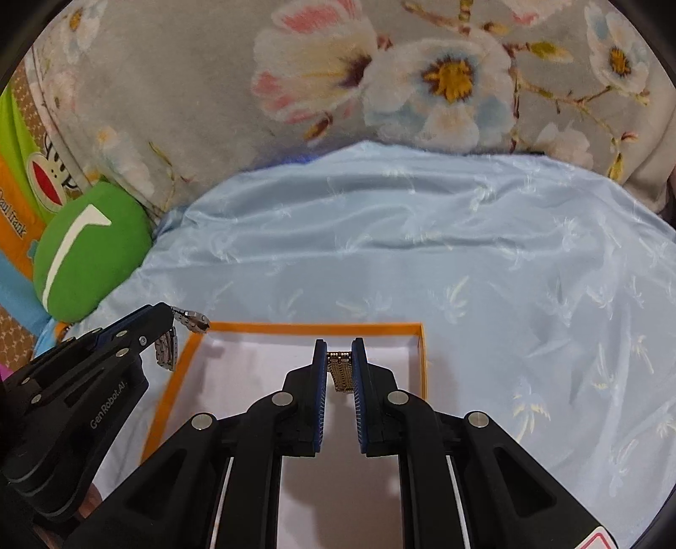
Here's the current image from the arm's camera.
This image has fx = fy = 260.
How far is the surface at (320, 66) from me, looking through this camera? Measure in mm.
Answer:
~243 millimetres.
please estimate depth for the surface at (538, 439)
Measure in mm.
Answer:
~118 millimetres.
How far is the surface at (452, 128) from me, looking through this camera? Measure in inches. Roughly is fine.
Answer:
~12 inches.
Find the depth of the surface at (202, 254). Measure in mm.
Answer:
~355 millimetres.
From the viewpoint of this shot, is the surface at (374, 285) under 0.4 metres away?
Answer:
Yep.
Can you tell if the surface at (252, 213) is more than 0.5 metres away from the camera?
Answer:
Nope.
